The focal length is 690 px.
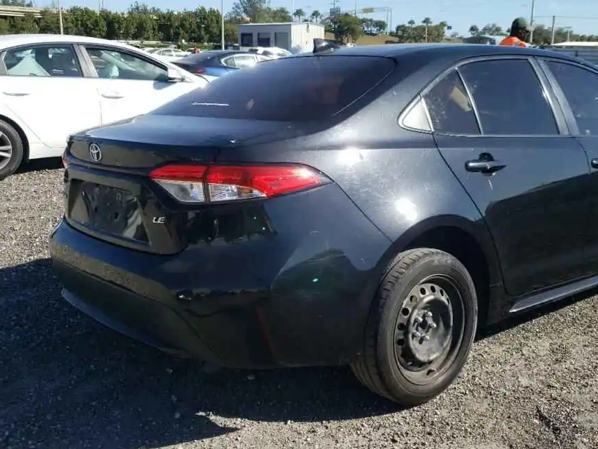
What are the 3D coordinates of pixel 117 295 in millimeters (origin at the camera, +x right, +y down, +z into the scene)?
(-756, 297, 2951)

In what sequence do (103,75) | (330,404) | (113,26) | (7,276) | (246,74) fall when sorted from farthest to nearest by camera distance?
(113,26)
(103,75)
(7,276)
(246,74)
(330,404)

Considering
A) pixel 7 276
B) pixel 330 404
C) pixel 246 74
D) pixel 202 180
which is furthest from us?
pixel 7 276

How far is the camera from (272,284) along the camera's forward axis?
8.53ft

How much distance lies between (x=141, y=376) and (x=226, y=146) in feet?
4.47

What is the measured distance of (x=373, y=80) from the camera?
3156 mm

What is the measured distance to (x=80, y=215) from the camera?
10.8ft

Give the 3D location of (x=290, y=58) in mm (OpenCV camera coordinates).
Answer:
(-50, -955, 3970)

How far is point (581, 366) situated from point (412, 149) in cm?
150

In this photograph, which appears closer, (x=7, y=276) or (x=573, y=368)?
(x=573, y=368)

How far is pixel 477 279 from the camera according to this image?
330 cm

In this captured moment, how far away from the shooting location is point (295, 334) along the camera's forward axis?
8.86 ft

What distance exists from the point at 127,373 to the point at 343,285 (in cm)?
133

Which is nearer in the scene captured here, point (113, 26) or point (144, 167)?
point (144, 167)

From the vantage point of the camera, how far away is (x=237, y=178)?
8.62 feet

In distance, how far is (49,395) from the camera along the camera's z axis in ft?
10.6

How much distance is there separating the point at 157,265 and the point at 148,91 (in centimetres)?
599

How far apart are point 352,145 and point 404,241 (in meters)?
0.46

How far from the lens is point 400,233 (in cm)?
285

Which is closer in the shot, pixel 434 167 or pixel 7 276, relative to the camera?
pixel 434 167

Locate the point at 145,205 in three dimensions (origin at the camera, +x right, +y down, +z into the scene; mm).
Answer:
(-610, -76, 2810)

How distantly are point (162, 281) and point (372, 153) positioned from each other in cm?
100

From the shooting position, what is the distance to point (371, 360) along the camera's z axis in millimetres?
2859
